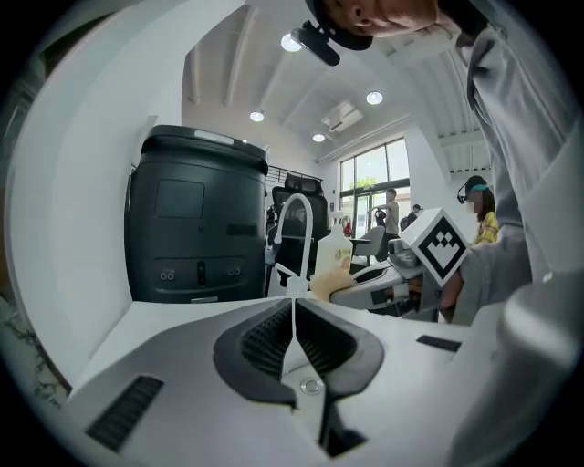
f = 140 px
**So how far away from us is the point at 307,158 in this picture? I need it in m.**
6.50 m

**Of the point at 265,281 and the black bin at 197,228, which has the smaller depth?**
The black bin at 197,228

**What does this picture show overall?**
A fisheye view from a gripper with dark ribbed fingers shows a bright white room with a big black container, a curved white tube and several people.

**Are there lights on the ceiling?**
Yes, there are several lights on the ceiling.

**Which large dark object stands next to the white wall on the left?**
A large black container stands next to the white wall.

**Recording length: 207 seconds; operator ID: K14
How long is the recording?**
The recording is 207 seconds long.

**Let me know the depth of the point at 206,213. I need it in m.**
0.42 m

